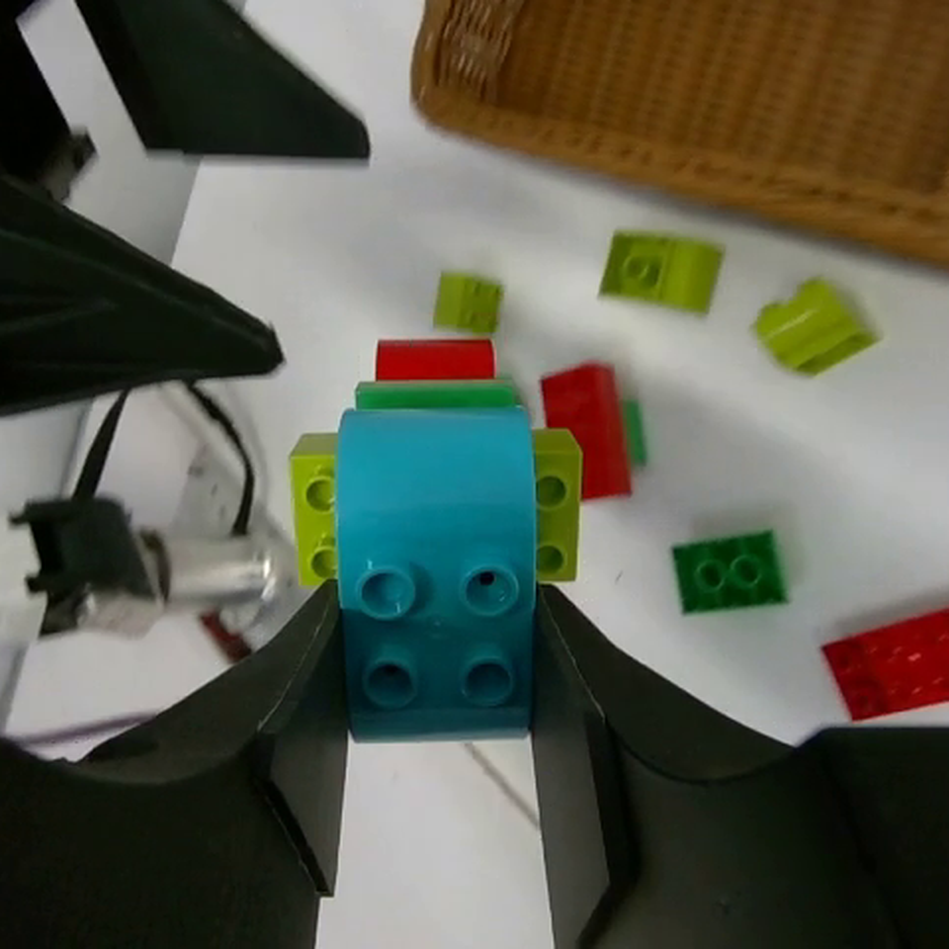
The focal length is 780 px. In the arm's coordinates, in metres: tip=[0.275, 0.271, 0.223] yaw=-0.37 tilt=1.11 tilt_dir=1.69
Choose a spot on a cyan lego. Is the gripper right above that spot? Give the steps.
Cyan lego: at (433, 513)
Where the gripper would land: (837, 555)
Error right in the picture ~ 0.018 m (as if seen from straight overhead; perspective puts the point's pixel left of the landing spot)
Error up in the picture ~ 0.015 m
Picture right, in the arm's axes = (cos(yaw), sin(yaw)) = (cos(-0.37), sin(-0.37)) = (0.932, -0.362)
Picture up, in the arm's axes = (-sin(yaw), cos(yaw)) = (0.362, 0.932)
Move = error right * picture right + error up * picture up = 0.018 * (0.932, -0.362) + 0.015 * (0.362, 0.932) = (0.022, 0.007) m
Goal = tip + move = (0.275, 0.271) + (0.022, 0.007) = (0.297, 0.278) m
Distance to move = sqrt(0.022**2 + 0.007**2) = 0.023 m
Lined up (within 0.02 m)? 0.023 >= 0.02, so no
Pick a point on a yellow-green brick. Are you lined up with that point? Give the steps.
Yellow-green brick: at (556, 453)
Where the gripper would land: (837, 555)
Error right in the picture ~ 0.015 m (as if seen from straight overhead; perspective puts the point's pixel left of the landing spot)
Error up in the picture ~ 0.028 m
Picture right, in the arm's axes = (cos(yaw), sin(yaw)) = (cos(-0.37), sin(-0.37)) = (0.932, -0.362)
Picture up, in the arm's axes = (-sin(yaw), cos(yaw)) = (0.362, 0.932)
Move = error right * picture right + error up * picture up = 0.015 * (0.932, -0.362) + 0.028 * (0.362, 0.932) = (0.024, 0.021) m
Goal = tip + move = (0.275, 0.271) + (0.024, 0.021) = (0.299, 0.292) m
Distance to move = sqrt(0.024**2 + 0.021**2) = 0.032 m
Lined up (within 0.02 m)? 0.032 >= 0.02, so no
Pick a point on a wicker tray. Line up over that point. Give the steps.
Wicker tray: at (904, 127)
Where the gripper would land: (837, 555)
Error right in the picture ~ 0.034 m
Error up in the picture ~ 0.166 m
Picture right, in the arm's axes = (cos(yaw), sin(yaw)) = (cos(-0.37), sin(-0.37)) = (0.932, -0.362)
Picture up, in the arm's axes = (-sin(yaw), cos(yaw)) = (0.362, 0.932)
Move = error right * picture right + error up * picture up = 0.034 * (0.932, -0.362) + 0.166 * (0.362, 0.932) = (0.092, 0.142) m
Goal = tip + move = (0.275, 0.271) + (0.092, 0.142) = (0.367, 0.413) m
Distance to move = sqrt(0.092**2 + 0.142**2) = 0.169 m
Lined up before moving (within 0.02 m)? 0.169 >= 0.02, so no
